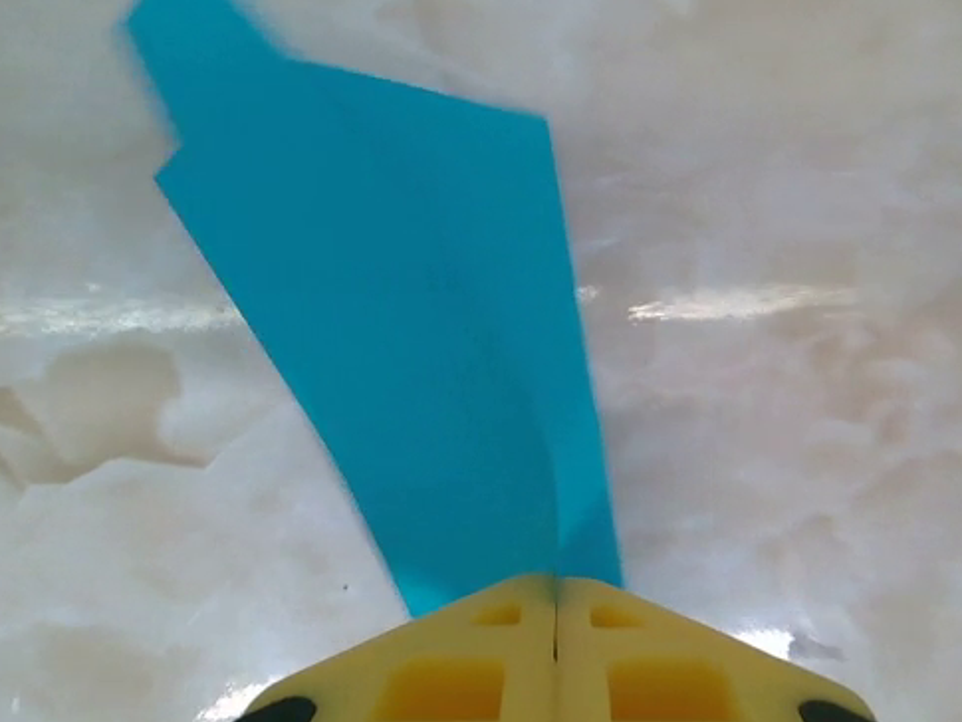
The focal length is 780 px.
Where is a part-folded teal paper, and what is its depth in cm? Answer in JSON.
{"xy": [377, 221], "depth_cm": 15.6}
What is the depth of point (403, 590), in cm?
16.3
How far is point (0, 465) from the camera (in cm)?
15.0
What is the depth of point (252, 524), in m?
0.158
